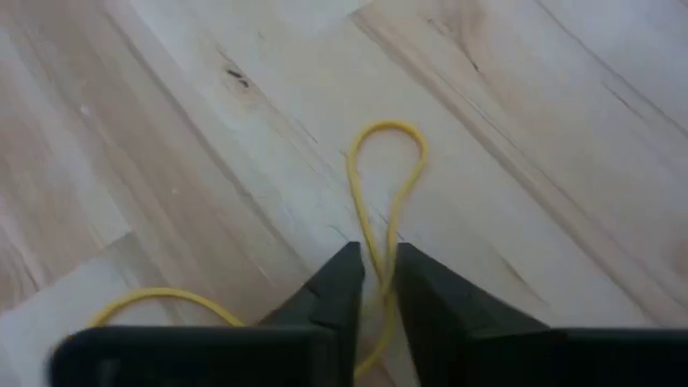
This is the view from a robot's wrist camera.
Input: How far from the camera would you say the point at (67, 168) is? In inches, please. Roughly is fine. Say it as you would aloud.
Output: Four inches
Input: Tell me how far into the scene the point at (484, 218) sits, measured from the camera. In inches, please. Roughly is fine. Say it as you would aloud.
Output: Five inches
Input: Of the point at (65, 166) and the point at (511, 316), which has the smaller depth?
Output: The point at (511, 316)
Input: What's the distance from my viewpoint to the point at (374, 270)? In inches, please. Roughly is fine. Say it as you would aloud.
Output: Four inches
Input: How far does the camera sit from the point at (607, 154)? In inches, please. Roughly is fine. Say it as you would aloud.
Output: Five inches
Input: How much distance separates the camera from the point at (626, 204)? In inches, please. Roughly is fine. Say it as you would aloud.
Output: Five inches
